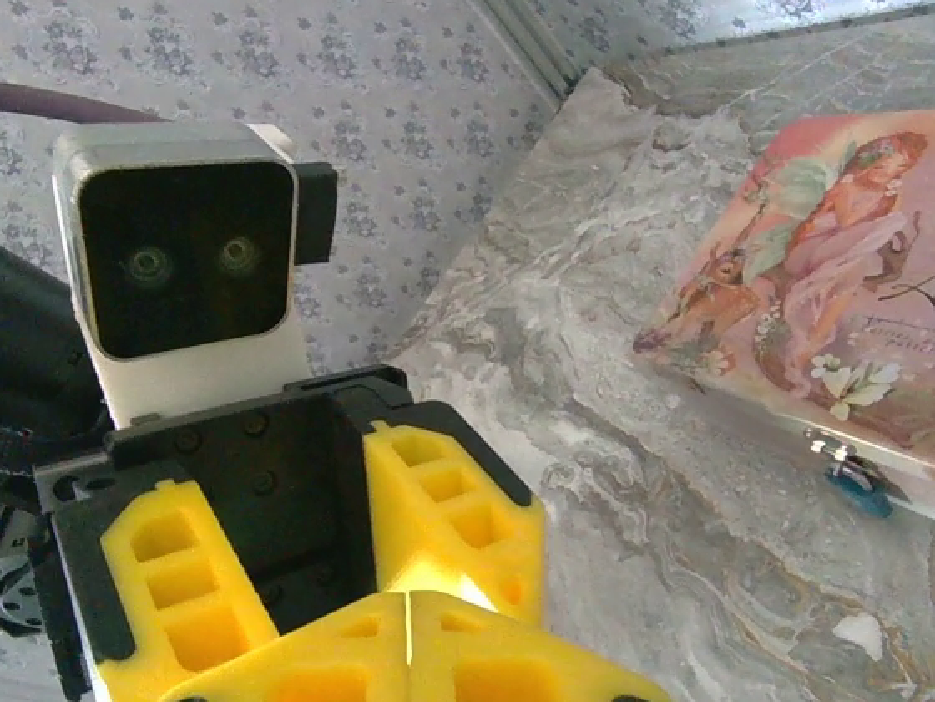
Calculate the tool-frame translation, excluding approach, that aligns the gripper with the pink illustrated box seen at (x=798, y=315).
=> The gripper should go 19.9 cm to the right and 3.8 cm down.
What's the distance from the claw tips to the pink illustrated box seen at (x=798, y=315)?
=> 31.2 cm away.
